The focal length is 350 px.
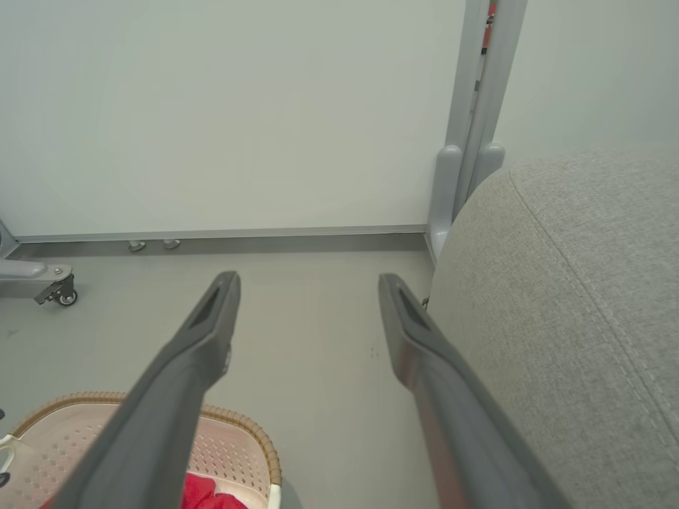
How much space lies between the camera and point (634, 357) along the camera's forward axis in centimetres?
18.0

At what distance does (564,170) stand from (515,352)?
0.535 feet

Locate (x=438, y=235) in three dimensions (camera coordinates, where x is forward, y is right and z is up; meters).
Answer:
(0.650, 0.176, 0.033)

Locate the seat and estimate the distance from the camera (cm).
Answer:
[608, 297], 20.6 cm

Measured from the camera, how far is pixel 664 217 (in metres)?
0.231

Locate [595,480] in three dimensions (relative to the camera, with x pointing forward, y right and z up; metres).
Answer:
(0.166, 0.115, -0.102)

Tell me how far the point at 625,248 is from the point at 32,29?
2.480 feet

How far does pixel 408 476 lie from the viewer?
1.380ft

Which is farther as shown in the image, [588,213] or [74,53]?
[74,53]

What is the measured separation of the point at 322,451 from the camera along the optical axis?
44.1cm

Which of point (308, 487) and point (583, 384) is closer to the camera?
point (583, 384)

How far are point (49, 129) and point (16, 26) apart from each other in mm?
163

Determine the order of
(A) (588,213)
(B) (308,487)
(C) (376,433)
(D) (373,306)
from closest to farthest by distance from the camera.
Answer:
(A) (588,213)
(B) (308,487)
(C) (376,433)
(D) (373,306)

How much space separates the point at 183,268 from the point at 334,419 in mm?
456

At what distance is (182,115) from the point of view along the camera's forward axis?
1.800ft

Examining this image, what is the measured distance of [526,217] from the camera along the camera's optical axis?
28.2 cm

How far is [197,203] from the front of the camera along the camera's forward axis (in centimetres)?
65.6

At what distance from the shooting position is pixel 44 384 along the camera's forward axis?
51.0 cm
